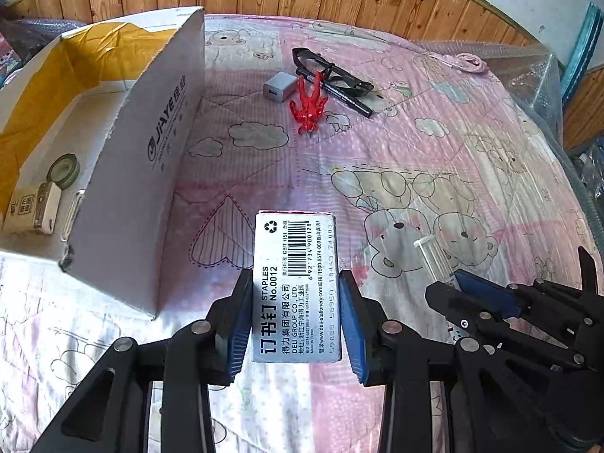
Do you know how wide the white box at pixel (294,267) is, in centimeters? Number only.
3.7
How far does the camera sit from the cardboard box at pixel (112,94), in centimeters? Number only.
30.3
